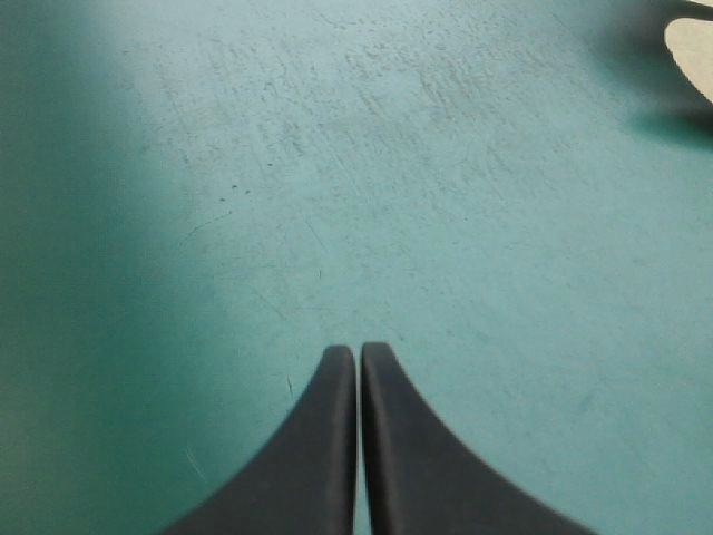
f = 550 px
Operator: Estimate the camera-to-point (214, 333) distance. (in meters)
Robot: Its depth is about 0.300 m.
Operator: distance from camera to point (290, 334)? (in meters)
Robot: About 0.300 m.
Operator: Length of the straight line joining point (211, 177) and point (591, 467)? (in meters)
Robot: It comes to 0.277 m.
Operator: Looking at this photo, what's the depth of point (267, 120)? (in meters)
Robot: 0.406 m or so.
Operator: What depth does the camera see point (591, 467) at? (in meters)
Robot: Estimated at 0.258 m.
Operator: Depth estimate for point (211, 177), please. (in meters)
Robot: Close to 0.372 m.
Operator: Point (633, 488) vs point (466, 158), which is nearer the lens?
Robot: Point (633, 488) is in front.
